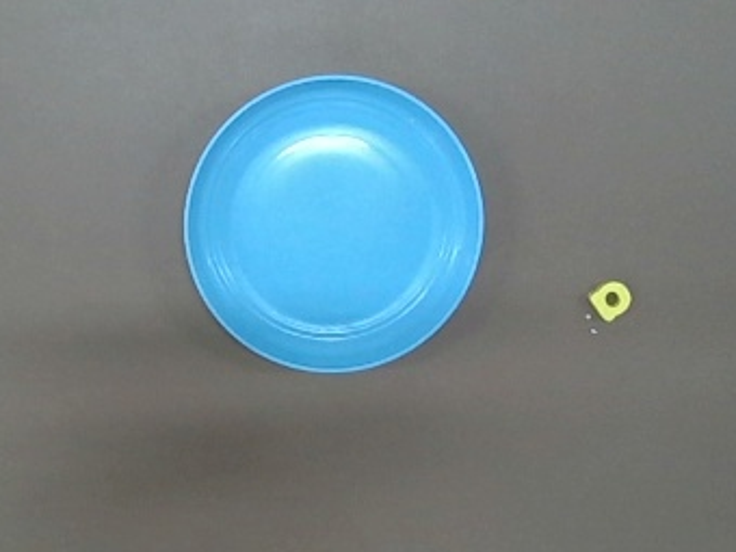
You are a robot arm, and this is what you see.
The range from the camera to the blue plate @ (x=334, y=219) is 57 centimetres.
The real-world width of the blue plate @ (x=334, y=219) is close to 20 centimetres.
